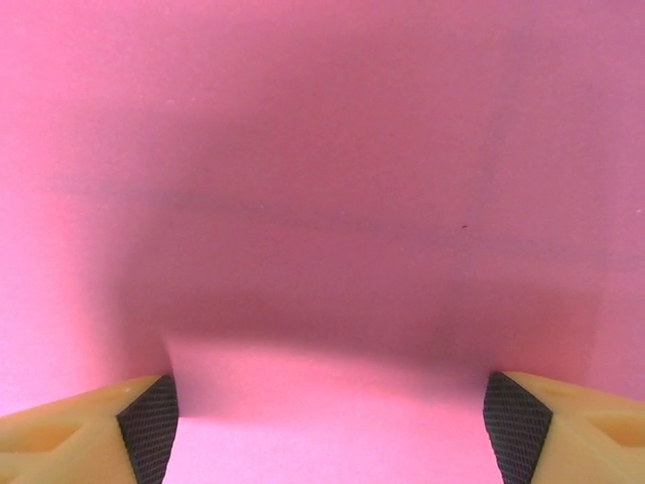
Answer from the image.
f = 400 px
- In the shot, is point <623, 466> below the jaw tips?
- Yes.
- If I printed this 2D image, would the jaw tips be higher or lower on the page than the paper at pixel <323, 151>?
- Lower.
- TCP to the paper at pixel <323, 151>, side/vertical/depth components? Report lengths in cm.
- 0.2 cm to the left / 5.5 cm up / 0.7 cm forward.
